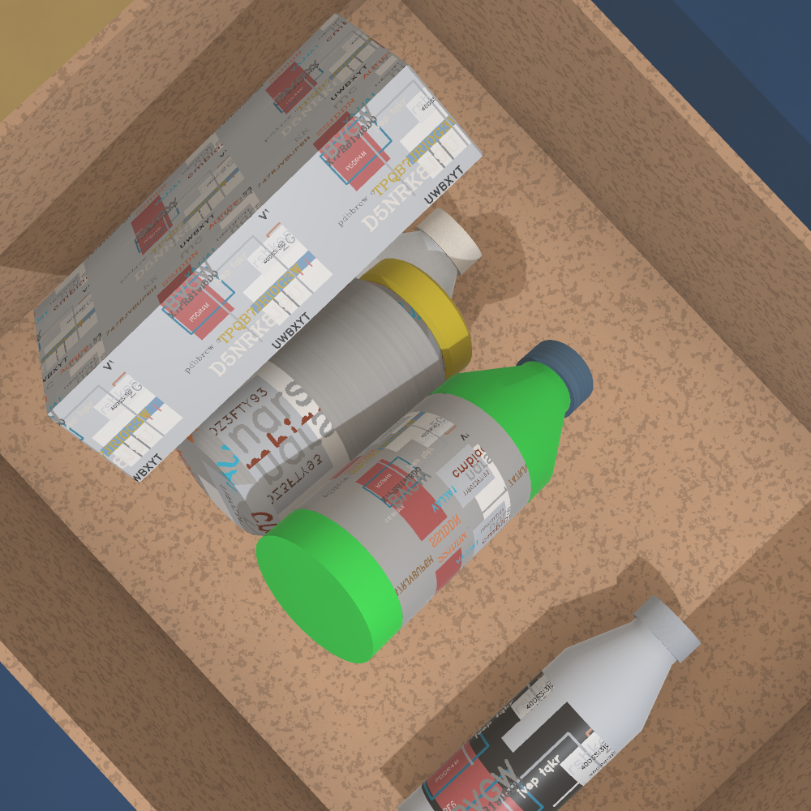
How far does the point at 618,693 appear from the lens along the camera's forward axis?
1.696 ft

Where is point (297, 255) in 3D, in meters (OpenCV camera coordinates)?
(-0.037, -0.051, 0.405)

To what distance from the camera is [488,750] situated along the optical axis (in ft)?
1.718

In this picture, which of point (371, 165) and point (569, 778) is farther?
point (569, 778)

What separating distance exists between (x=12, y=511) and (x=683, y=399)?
31.3 cm

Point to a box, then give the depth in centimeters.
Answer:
[244, 246], 39.7 centimeters

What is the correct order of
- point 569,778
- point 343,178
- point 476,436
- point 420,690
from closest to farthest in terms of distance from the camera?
point 343,178, point 476,436, point 569,778, point 420,690

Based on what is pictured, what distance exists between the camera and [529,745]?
20.35 inches

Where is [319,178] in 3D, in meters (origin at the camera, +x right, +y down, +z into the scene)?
(-0.028, -0.076, 0.394)

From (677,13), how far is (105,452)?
1.165ft

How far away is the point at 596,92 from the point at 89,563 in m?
0.308

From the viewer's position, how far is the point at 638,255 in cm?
57.1

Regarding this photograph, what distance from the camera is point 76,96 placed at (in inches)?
16.59

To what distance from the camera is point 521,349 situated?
1.869ft

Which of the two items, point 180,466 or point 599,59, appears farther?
point 180,466

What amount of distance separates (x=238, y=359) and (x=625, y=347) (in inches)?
8.88

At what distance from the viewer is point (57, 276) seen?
1.836ft

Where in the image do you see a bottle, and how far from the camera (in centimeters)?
(563, 721), 51.6 centimeters

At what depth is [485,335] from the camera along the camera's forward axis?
0.570 m
